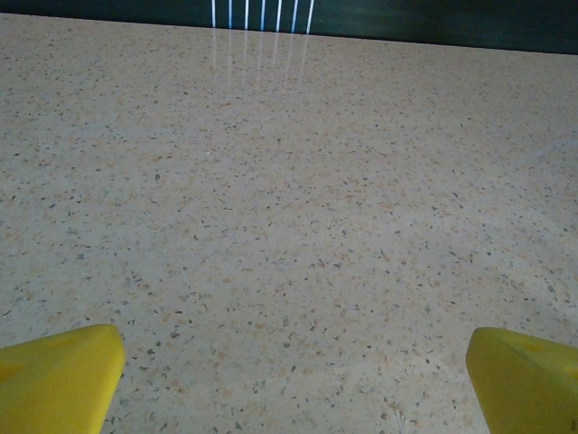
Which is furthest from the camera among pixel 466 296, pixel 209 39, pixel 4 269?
pixel 209 39

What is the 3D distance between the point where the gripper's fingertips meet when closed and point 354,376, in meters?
0.086

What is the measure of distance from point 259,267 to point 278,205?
1.92 inches

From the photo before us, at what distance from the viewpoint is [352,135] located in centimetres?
29.1

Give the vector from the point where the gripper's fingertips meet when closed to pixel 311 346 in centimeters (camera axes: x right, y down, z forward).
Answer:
(0.9, 2.9, 7.7)

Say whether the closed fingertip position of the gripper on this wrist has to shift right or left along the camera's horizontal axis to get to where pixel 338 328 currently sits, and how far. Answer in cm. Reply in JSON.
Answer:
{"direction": "right", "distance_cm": 2.4}

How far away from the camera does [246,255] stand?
0.200m

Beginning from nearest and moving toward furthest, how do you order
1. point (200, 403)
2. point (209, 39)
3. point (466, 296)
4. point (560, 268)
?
point (200, 403) → point (466, 296) → point (560, 268) → point (209, 39)

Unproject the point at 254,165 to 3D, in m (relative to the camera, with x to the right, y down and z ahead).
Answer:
(-0.025, -0.036, 0.251)

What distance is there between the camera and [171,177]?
23.3 cm

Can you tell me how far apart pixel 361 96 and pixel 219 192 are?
18.5 centimetres

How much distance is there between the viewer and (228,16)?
40.3 cm

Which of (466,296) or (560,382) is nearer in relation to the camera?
(560,382)

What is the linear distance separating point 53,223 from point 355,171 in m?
0.197

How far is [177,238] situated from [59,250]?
0.201 feet

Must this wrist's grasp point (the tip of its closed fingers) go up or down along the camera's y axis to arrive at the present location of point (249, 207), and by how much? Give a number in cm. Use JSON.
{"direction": "up", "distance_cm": 4.0}

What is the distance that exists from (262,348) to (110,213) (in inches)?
4.72

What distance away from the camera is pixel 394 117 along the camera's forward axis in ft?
1.044

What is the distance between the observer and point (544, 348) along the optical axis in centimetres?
7.7

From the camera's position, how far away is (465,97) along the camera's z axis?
0.364 meters

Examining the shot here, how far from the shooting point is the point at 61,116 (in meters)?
0.261

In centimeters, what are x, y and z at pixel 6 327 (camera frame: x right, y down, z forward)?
(-12.8, 5.0, 15.8)

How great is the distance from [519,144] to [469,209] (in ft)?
0.398

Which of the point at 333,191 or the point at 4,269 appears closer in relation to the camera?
the point at 4,269

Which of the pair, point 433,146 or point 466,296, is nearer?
point 466,296

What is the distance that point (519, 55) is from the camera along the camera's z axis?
0.461 metres

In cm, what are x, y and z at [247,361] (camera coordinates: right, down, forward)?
(-1.9, 6.7, 16.2)
